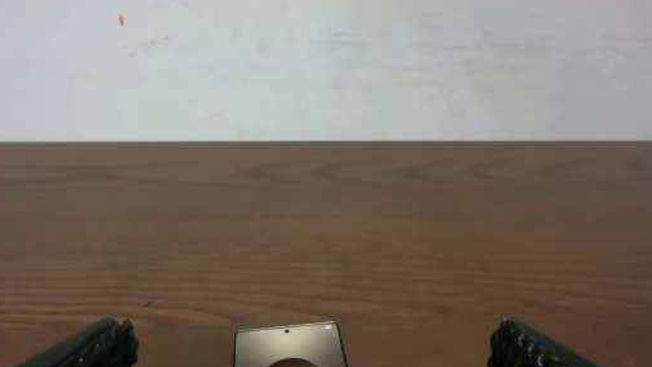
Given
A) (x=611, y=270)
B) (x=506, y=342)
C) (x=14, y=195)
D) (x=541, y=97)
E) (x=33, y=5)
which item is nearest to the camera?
(x=506, y=342)

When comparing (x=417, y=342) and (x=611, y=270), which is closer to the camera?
(x=417, y=342)

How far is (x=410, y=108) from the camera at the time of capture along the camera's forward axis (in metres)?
0.62

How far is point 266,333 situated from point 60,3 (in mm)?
486

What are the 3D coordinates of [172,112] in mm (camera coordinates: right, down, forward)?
(-218, -100, 582)

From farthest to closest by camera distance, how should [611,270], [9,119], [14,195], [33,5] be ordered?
[9,119]
[33,5]
[14,195]
[611,270]

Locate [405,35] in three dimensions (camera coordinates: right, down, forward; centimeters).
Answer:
(10.7, -20.1, 57.0)

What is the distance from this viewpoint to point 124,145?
585mm

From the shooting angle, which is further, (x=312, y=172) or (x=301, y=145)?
(x=301, y=145)

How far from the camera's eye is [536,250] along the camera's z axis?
16.07 inches

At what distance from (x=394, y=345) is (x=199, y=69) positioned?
0.44 meters

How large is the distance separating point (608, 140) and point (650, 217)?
252 millimetres

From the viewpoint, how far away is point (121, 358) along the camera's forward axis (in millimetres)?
91

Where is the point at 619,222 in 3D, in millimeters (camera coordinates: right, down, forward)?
(323, 43, 459)

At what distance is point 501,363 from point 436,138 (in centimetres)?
58.0

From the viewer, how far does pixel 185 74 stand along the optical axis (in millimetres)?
560

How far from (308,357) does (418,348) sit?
8.2 centimetres

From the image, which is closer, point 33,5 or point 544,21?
point 33,5

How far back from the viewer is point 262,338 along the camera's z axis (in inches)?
11.37

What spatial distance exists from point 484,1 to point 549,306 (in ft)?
1.34

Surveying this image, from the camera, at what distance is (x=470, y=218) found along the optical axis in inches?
17.92

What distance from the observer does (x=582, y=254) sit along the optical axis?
405mm

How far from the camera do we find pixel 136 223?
41.9 cm
